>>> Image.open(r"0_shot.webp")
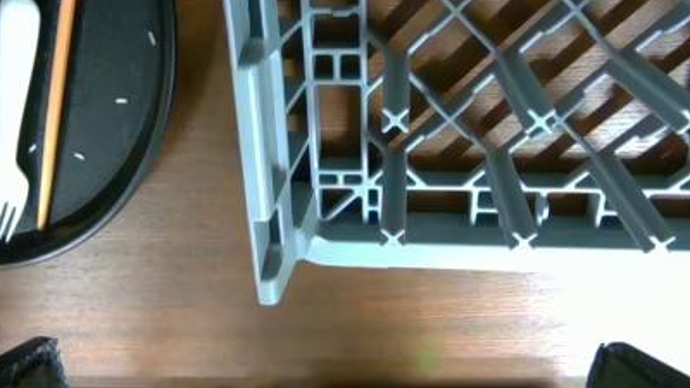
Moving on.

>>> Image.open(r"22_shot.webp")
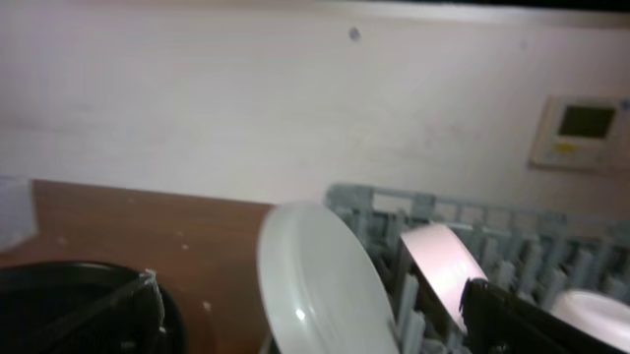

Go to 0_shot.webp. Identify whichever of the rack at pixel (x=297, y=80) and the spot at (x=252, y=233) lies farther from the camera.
The rack at pixel (x=297, y=80).

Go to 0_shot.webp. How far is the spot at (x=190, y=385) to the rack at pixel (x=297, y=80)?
Approximately 0.27m.

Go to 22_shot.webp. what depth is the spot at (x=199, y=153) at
Approximately 0.65m.

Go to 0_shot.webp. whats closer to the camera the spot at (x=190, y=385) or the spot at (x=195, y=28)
The spot at (x=195, y=28).

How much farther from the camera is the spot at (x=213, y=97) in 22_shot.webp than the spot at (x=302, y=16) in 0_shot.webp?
0.34m.

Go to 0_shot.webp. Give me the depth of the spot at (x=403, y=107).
Approximately 0.22m.

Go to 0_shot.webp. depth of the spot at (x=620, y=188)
Approximately 0.26m.

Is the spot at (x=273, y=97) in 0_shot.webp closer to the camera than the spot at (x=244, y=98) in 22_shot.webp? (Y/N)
Y.

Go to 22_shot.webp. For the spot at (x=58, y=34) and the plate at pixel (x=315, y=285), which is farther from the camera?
The spot at (x=58, y=34).

